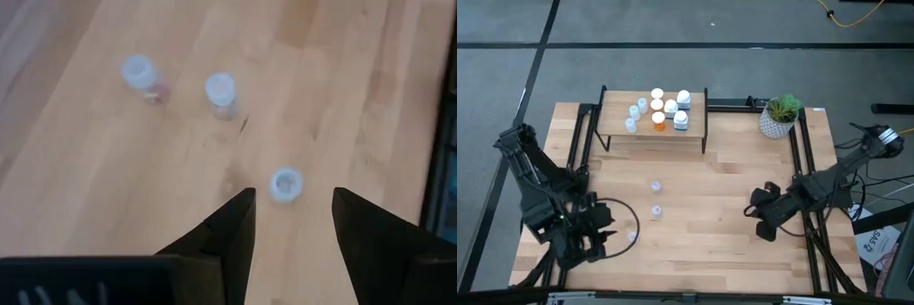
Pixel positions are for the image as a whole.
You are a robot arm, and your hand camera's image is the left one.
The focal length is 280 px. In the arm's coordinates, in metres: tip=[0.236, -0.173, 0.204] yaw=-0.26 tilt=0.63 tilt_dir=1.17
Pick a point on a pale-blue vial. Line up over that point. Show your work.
Pale-blue vial: at (287, 184)
Spot straight below the gripper: (259, 221)
Offset right in the picture ≈ 0.024 m
Offset up in the picture ≈ 0.034 m
Picture right, in the arm's axes = (cos(yaw), sin(yaw)) = (cos(-0.26), sin(-0.26)) = (0.966, -0.257)
Picture up, in the arm's axes = (-sin(yaw), cos(yaw)) = (0.257, 0.966)
Move = offset right * picture right + offset up * picture up = 0.024 * (0.966, -0.257) + 0.034 * (0.257, 0.966) = (0.032, 0.027) m
New position = tip + move = (0.236, -0.173) + (0.032, 0.027) = (0.268, -0.146) m
Distance to move = sqrt(0.032^2 + 0.027^2) = 0.042 m
Already lined up (within 0.02 m)? 0.042 >= 0.02, so no
